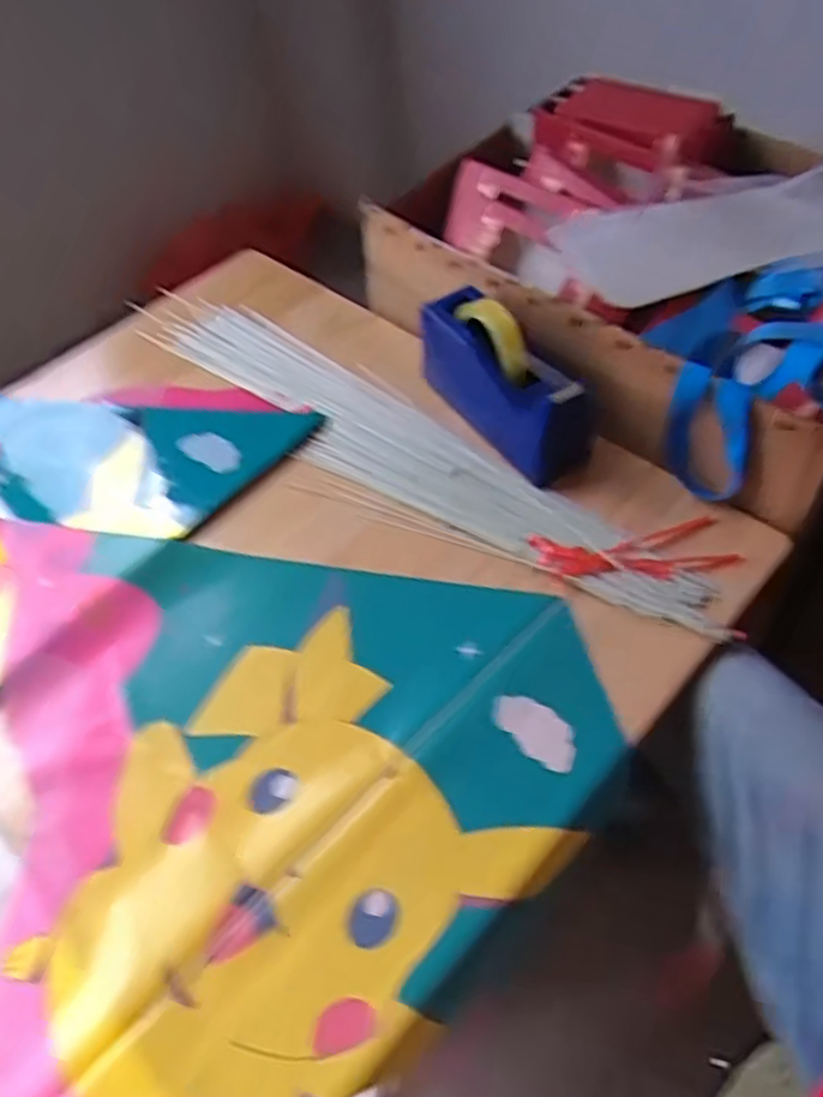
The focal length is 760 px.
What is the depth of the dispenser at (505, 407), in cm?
74.6
